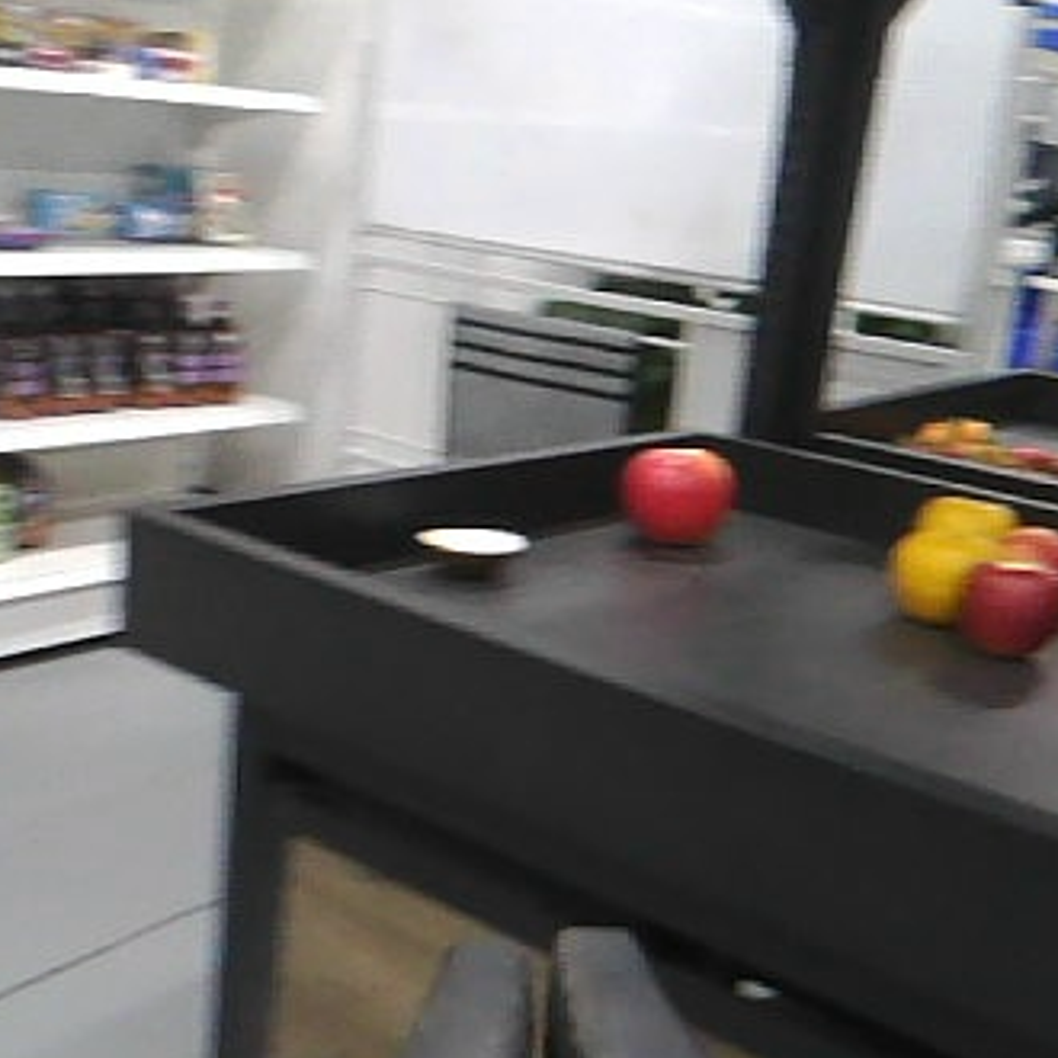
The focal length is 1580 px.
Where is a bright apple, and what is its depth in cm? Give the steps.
Position in the image: (674, 492)
Edge pixels: (620, 495), (735, 495)
Apparent size = 735 - 620 = 115 px
True size ~ 10.1 cm
Depth = focal length * true size / apparent size = 1580 * 10.1 / 115 = 138.8 cm
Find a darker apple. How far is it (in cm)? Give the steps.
Position in the image: (1014, 601)
Edge pixels: (1002, 656), (1026, 560)
Apparent size = sqrt((1026 - 1002)**2 + (656 - 560)**2) = 99 px
True size ~ 7.4 cm
Depth = focal length * true size / apparent size = 1580 * 7.4 / 99 = 118.1 cm
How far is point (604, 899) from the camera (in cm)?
93.9
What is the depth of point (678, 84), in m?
2.325
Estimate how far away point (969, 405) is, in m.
2.052
